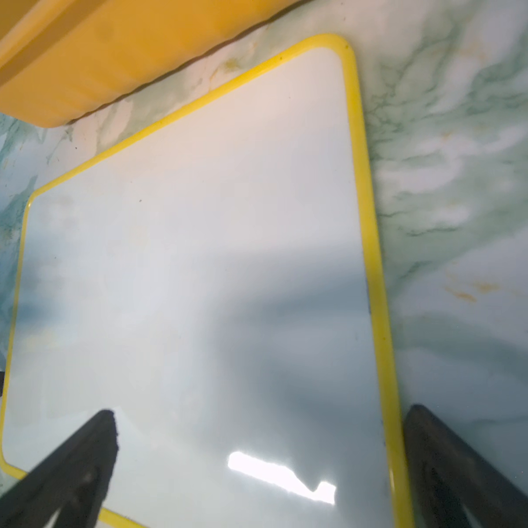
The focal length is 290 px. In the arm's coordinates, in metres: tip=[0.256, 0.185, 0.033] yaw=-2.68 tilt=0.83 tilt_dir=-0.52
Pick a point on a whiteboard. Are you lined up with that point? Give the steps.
Whiteboard: at (192, 298)
Where the gripper would land, going straight down: (284, 407)
Gap right in the picture ≈ -0.049 m
Gap up in the picture ≈ 0.042 m
Picture right, in the arm's axes = (cos(yaw), sin(yaw)) = (cos(-2.68), sin(-2.68)) = (-0.895, -0.445)
Picture up, in the arm's axes = (-sin(yaw), cos(yaw)) = (0.445, -0.895)
Move = gap right × picture right + gap up × picture up = -0.049 × (-0.895, -0.445) + 0.042 × (0.445, -0.895) = (0.063, -0.016) m
Goal = tip + move = (0.256, 0.185) + (0.063, -0.016) = (0.319, 0.169) m
Length of the move = √(0.063² + (-0.016)²) = 0.065 m
Lined up (within 0.02 m)? 0.065 ≥ 0.02, so no
